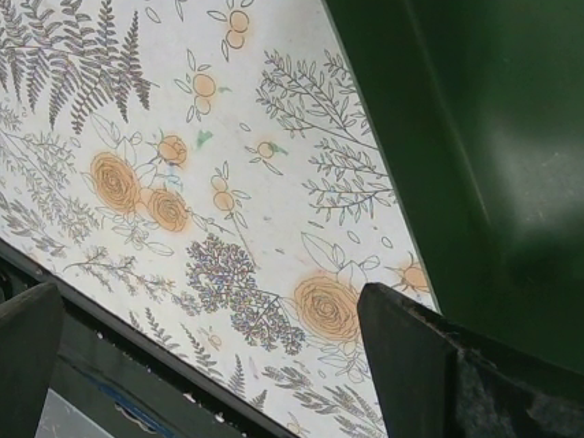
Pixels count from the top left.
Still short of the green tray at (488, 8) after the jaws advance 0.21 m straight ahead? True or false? false
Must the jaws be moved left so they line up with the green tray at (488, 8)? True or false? false
